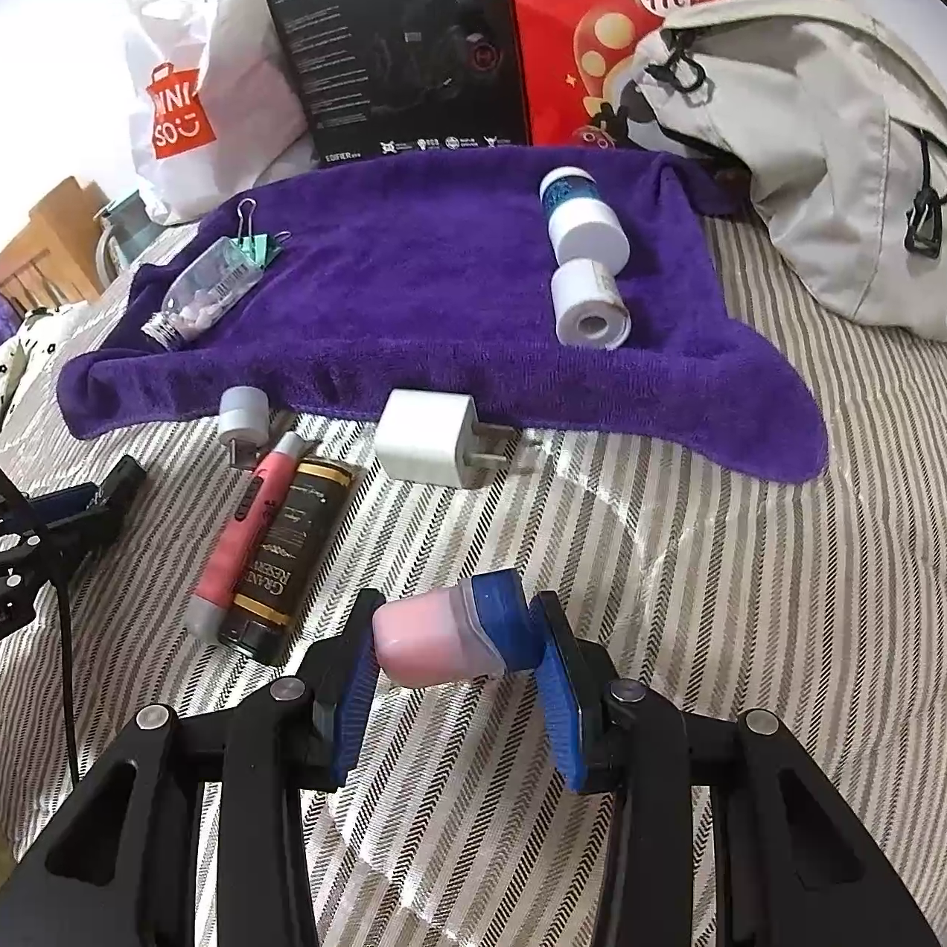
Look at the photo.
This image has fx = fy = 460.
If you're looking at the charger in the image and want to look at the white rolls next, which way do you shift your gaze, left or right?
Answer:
right
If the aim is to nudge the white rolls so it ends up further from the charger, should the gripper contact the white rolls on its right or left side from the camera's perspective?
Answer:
left
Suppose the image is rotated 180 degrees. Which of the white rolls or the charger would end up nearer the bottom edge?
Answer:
the white rolls
